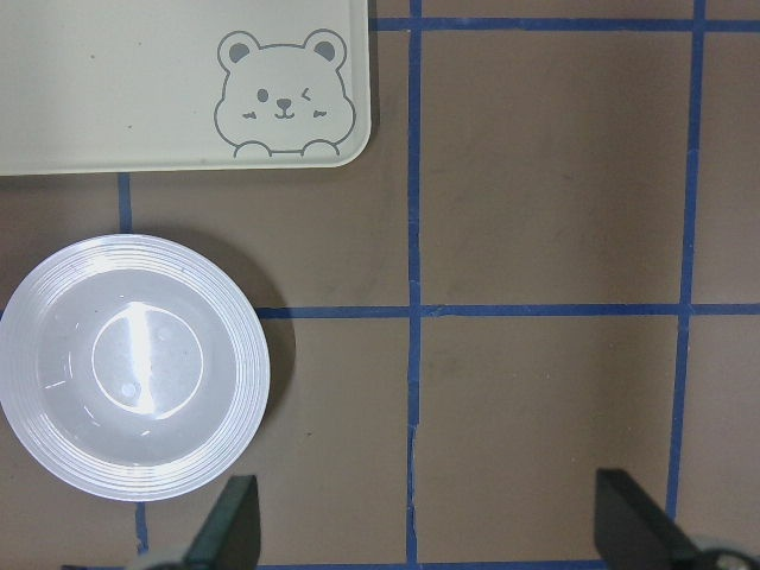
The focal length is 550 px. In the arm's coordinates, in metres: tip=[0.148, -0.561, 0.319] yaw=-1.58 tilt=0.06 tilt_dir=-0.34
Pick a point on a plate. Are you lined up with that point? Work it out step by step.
Plate: at (135, 356)
Spot straight below the gripper: (390, 332)
Gap right in the image ≈ -0.218 m
Gap up in the image ≈ -0.014 m
Image right, in the arm's axes = (cos(yaw), sin(yaw)) = (cos(-1.58), sin(-1.58)) = (-0.009, -1.000)
Image up, in the arm's axes = (-sin(yaw), cos(yaw)) = (1.000, -0.009)
Move = gap right * image right + gap up * image up = -0.218 * (-0.009, -1.000) + (-0.014) * (1.000, -0.009) = (-0.012, 0.218) m
New position = tip + move = (0.148, -0.561) + (-0.012, 0.218) = (0.136, -0.343) m
Distance to move = sqrt((-0.012)^2 + 0.218^2) = 0.218 m
Lined up (within 0.02 m)? 0.218 >= 0.02, so no
